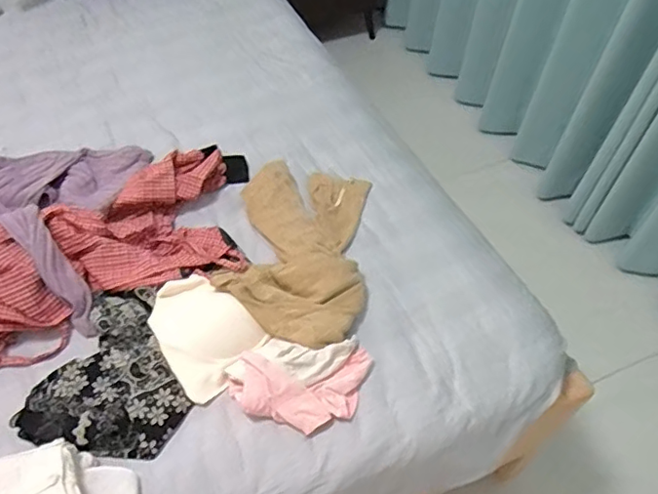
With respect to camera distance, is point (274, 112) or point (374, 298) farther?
point (274, 112)

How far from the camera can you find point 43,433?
0.75 metres

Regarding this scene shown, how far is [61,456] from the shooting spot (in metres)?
0.69

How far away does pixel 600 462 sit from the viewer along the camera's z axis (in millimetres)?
1341

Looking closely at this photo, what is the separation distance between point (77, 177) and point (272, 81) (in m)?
0.52

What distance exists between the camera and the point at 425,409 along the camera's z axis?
2.656 feet

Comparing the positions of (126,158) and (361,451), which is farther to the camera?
(126,158)

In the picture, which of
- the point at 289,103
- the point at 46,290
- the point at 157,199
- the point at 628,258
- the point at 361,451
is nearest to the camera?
the point at 361,451

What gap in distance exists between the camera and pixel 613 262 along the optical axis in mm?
1663

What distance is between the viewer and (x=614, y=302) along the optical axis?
1.67m

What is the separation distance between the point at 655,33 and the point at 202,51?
1086 mm

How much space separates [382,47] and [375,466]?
6.888 feet

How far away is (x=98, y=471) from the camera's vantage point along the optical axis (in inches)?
28.77

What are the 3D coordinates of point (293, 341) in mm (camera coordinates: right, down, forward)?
(-52, 139, 818)

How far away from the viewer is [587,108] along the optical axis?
5.094ft

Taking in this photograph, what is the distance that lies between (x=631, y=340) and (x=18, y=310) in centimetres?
156.6

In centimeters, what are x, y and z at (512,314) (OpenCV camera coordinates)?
(29.5, 10.9, 91.4)

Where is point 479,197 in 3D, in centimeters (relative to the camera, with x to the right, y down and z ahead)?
(51.3, -16.9, 193.7)

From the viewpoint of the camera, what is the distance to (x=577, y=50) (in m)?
1.56

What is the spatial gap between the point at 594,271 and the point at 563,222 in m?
0.17

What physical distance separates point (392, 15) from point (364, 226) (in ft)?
5.54

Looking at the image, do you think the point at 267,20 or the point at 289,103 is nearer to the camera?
the point at 289,103

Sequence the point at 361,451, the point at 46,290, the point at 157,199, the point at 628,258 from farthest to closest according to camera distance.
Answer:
the point at 628,258 > the point at 157,199 > the point at 46,290 > the point at 361,451
